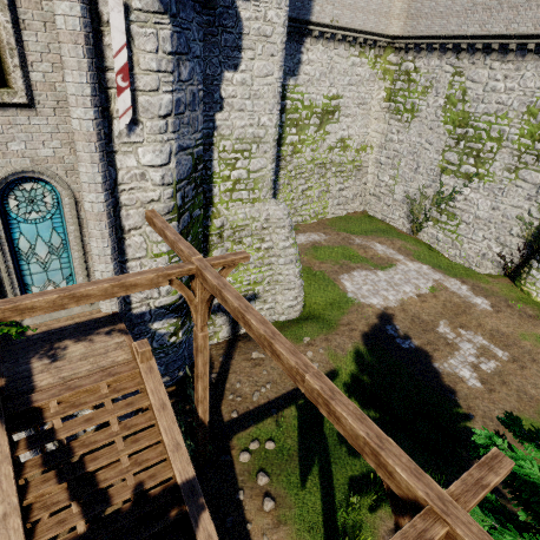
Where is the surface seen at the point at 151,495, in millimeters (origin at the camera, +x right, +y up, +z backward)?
(-2402, -4568, -7735)

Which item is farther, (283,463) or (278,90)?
(278,90)

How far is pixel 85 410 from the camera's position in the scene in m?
12.5

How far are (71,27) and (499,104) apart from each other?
942 inches

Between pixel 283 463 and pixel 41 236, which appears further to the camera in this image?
pixel 283 463

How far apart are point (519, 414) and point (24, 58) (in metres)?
19.7

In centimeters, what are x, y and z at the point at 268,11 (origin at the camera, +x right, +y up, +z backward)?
(-7, 937, -1347)

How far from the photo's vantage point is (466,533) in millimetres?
3737

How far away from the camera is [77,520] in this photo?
7.05m

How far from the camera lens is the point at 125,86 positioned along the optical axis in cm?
880

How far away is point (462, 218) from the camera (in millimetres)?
26032

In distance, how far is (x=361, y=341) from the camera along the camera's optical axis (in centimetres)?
1780

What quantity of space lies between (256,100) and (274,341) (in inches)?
461

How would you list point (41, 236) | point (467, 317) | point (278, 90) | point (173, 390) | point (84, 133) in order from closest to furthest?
point (84, 133), point (41, 236), point (173, 390), point (278, 90), point (467, 317)

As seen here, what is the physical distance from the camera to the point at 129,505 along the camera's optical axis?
7541 mm

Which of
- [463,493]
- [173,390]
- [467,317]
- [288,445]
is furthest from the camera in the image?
[467,317]

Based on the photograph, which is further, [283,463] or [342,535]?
[283,463]

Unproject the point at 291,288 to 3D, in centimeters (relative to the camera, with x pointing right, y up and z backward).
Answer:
(106, -87, -1836)

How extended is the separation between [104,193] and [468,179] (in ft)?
78.2

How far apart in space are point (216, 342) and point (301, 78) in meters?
18.2

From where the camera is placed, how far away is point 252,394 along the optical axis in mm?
14037

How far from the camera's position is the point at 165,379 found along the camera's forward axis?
13.9 metres

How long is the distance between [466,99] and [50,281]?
84.7ft
